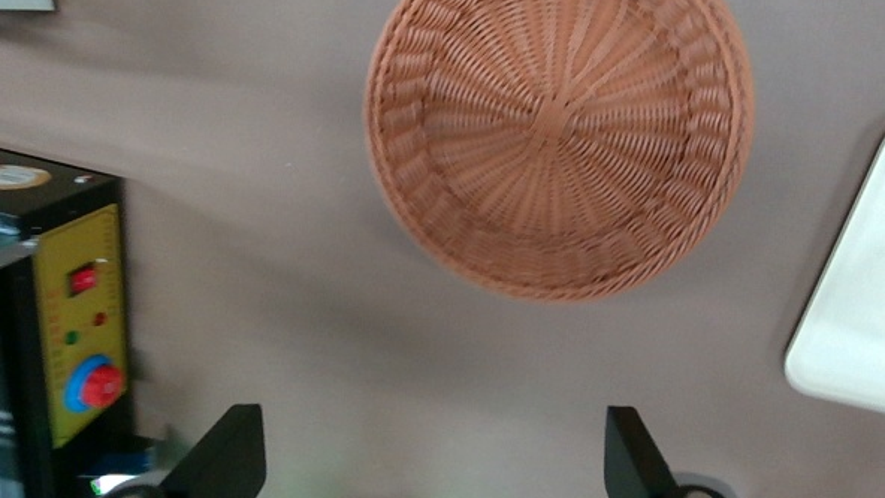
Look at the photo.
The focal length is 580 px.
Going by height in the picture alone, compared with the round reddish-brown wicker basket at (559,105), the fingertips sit lower.
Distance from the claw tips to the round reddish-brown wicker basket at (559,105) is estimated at 35 centimetres.
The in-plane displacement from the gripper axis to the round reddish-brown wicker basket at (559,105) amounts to 8 centimetres right and 10 centimetres up.
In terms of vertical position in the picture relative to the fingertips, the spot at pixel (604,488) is further down.
